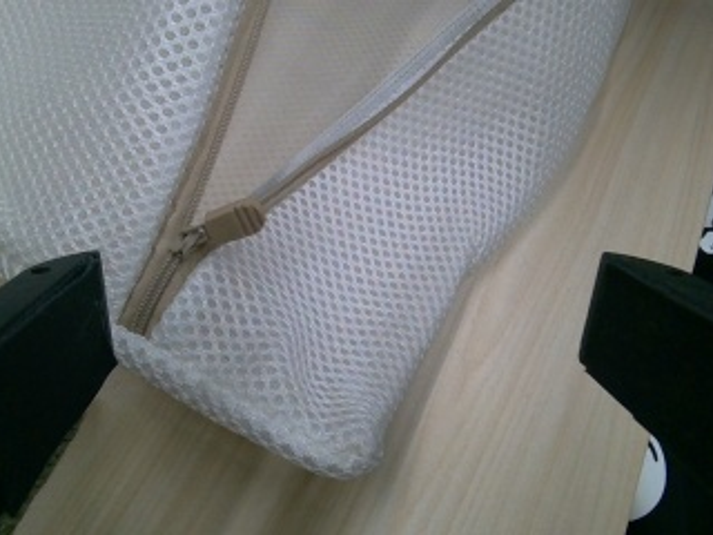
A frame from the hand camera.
Prompt: Checking: how far is the spot at pixel (130, 143) from the spot at pixel (223, 409) in m? Format: JSON
Response: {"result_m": 0.078}

Prompt: Camera distance of the spot at pixel (694, 237) in m? Format: JSON
Response: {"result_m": 0.221}

Prompt: Which is nearer to us in this shot, the spot at pixel (223, 409) or the spot at pixel (547, 417)? Format: JSON
Response: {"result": "spot at pixel (223, 409)"}

Prompt: Can you estimate how far the spot at pixel (547, 417) is from the spot at pixel (694, 237) in m? Format: JSON
Response: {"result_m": 0.110}

Prompt: Can you tell me which is farther away, the spot at pixel (364, 219) or the spot at pixel (81, 88)? Format: JSON
Response: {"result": "spot at pixel (364, 219)"}

Prompt: Report the point-to-point distance between the spot at pixel (81, 88) and the spot at pixel (333, 67). Measure in m. Format: JSON
Response: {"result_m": 0.109}

Prompt: What's the z-distance of the spot at pixel (130, 143) from the camera in m? Format: JSON
Response: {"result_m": 0.130}

